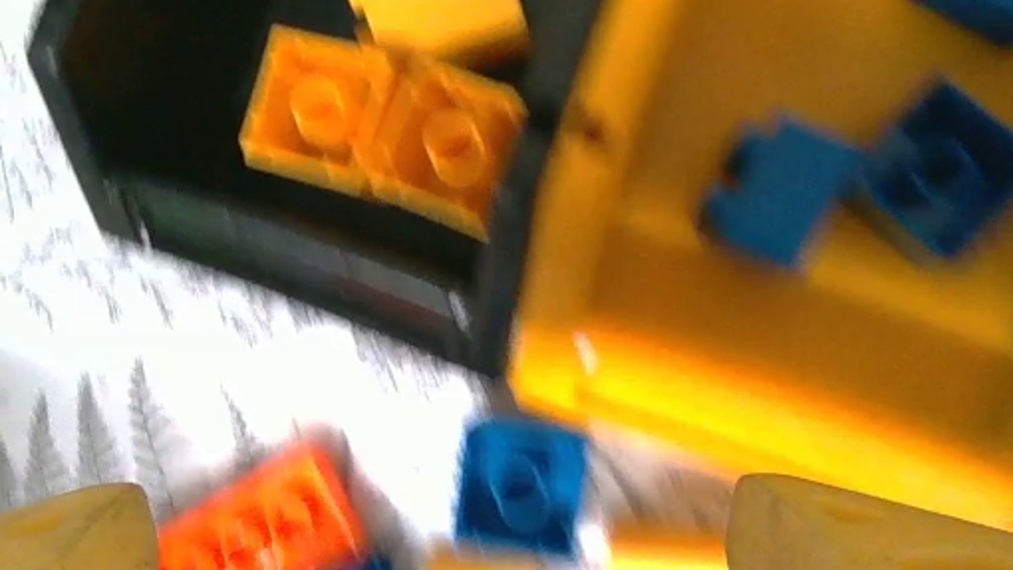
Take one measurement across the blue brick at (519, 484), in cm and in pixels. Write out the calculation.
True size: about 3.2 cm
Endpoints: (459, 477), (589, 493)
Apparent size = sqrt((589 - 459)^2 + (493 - 477)^2) = 131 px
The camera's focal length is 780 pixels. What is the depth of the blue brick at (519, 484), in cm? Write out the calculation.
Depth = focal length * true size / apparent size = 780 * 3.2 / 131 = 19.1 cm
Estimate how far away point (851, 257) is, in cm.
19.6
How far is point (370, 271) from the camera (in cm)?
18.4
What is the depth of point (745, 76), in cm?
20.7
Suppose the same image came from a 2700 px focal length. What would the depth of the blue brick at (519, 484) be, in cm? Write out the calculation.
Depth = focal length * true size / apparent size = 2700 * 3.2 / 131 = 66.0 cm
